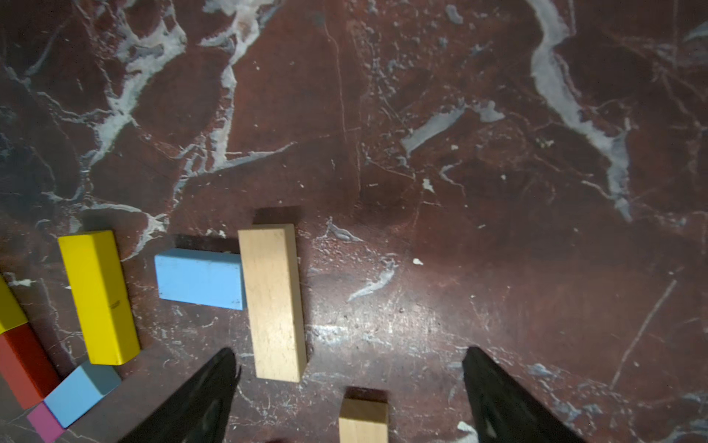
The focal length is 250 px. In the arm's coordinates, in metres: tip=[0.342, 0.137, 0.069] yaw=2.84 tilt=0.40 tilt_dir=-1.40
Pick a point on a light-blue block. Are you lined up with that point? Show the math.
Light-blue block: at (200, 277)
Where the gripper would land: (367, 296)
Error right in the image: about -0.102 m
Error up in the image: about 0.008 m
Image right, in the arm's axes = (cos(yaw), sin(yaw)) = (cos(2.84), sin(2.84)) = (-0.955, 0.297)
Image up, in the arm's axes = (-sin(yaw), cos(yaw)) = (-0.297, -0.955)
Move = error right * image right + error up * image up = -0.102 * (-0.955, 0.297) + 0.008 * (-0.297, -0.955) = (0.095, -0.038) m
Goal = tip + move = (0.342, 0.137) + (0.095, -0.038) = (0.437, 0.099) m
Distance to move = sqrt(0.095^2 + (-0.038)^2) = 0.102 m
Lined up (within 0.02 m)? 0.102 >= 0.02, so no
